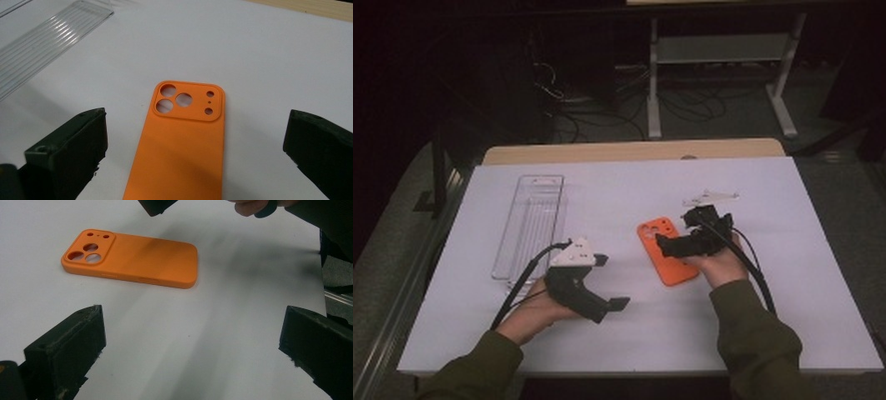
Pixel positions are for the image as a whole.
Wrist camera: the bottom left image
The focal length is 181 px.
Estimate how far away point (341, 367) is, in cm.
6.2
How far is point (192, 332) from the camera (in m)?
0.173
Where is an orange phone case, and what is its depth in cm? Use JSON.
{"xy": [130, 258], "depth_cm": 21.0}
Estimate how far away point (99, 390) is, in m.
0.134
